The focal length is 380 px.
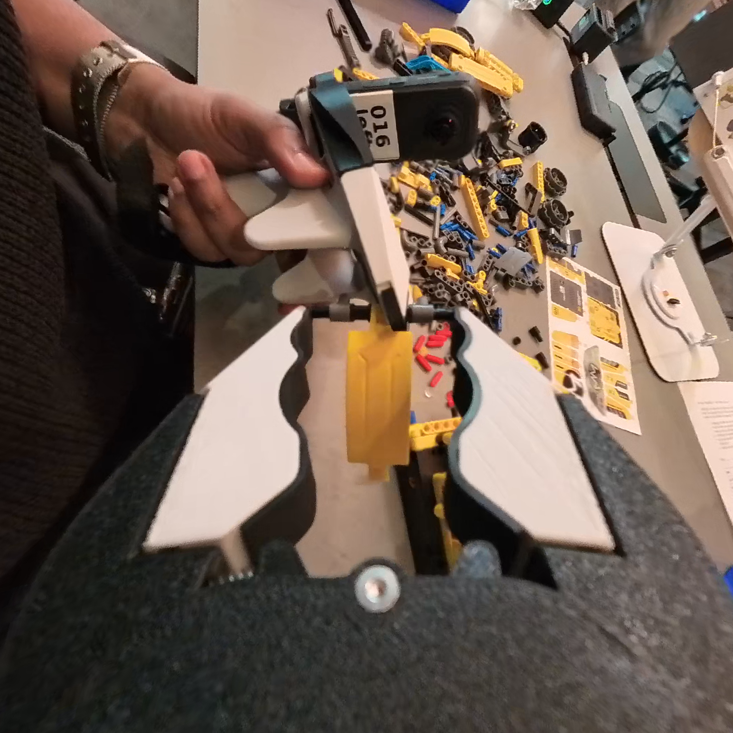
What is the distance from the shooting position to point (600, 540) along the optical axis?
0.062m

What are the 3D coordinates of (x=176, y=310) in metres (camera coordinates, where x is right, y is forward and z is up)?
(-0.170, 0.352, 0.053)

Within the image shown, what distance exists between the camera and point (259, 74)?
31.7cm

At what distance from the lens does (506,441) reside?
79mm

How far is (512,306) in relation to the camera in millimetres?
368

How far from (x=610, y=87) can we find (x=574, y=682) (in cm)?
92.3

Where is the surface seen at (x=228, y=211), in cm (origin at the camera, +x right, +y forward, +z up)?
(-6.7, 18.7, 7.6)

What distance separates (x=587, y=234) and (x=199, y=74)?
0.453 m

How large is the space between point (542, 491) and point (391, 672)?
40 mm

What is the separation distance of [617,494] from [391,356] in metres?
0.083

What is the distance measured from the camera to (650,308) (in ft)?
1.544

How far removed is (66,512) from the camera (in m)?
0.240

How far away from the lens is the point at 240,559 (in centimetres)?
6.7

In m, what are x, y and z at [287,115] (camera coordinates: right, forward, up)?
(-0.045, 0.220, 0.149)

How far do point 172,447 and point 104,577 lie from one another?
25 mm

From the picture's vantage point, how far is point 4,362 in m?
0.184

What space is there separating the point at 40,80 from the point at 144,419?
0.204 metres

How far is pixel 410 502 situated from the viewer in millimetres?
254
